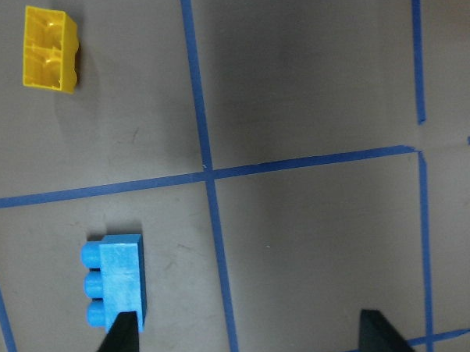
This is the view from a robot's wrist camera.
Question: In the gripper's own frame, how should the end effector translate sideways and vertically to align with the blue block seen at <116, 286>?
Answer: left: 12.0 cm, then down: 6.6 cm

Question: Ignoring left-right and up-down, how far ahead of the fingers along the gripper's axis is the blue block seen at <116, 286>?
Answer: 19.5 cm

